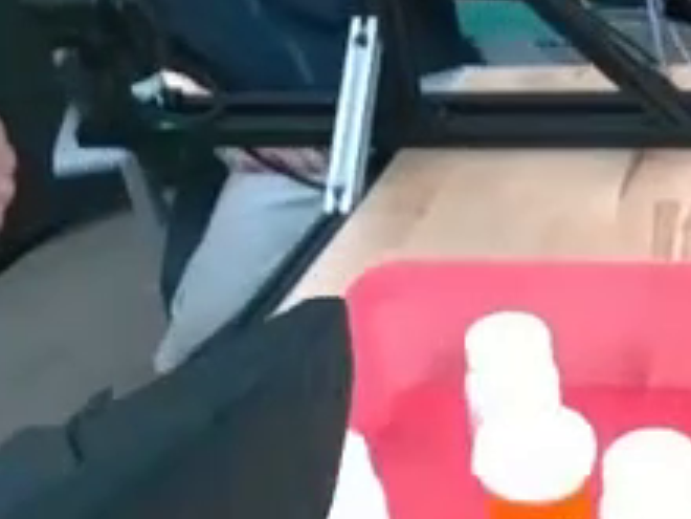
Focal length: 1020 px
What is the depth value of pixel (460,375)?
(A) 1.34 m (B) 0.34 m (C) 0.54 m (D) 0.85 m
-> (C) 0.54 m
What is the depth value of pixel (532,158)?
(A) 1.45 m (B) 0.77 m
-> (B) 0.77 m
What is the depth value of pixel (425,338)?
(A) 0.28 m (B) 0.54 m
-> (B) 0.54 m
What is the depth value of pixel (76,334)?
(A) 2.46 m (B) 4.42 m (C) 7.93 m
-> (A) 2.46 m
